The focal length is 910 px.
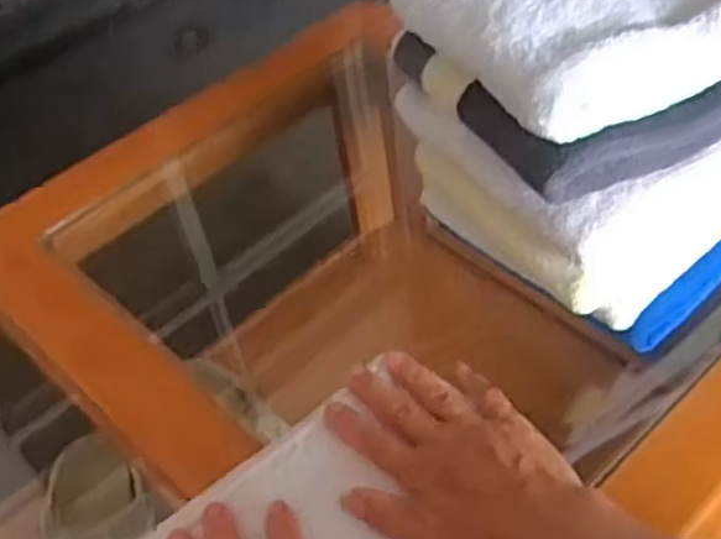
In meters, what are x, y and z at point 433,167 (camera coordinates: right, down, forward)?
(0.050, -0.068, 0.623)

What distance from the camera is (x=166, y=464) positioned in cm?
56.6

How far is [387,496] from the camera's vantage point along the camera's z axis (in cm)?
49.7

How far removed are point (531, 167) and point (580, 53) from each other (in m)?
0.066

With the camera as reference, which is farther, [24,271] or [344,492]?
[24,271]

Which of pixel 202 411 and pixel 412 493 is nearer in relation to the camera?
pixel 412 493

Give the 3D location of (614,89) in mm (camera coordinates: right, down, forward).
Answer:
(134, -95, 484)

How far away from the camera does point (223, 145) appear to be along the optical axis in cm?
85.1

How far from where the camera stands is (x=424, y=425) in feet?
1.727

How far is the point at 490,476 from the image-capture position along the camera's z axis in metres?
0.480

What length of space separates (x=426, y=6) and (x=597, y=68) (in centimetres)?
12.3

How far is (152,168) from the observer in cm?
79.6

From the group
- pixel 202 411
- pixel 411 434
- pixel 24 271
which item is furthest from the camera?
pixel 24 271

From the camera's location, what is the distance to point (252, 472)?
0.533 metres

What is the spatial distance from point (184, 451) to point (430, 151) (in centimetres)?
25.1

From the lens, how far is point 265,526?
0.507m

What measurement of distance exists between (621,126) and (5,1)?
0.986 meters

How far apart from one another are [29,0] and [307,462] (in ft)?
3.119

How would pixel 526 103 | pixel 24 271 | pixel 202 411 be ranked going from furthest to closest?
pixel 24 271 > pixel 202 411 > pixel 526 103

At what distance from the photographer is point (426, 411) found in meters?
0.533

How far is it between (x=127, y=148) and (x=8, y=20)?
23.58 inches

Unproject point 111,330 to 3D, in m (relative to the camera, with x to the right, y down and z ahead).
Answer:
(-0.170, 0.043, 0.639)

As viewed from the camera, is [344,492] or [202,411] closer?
[344,492]
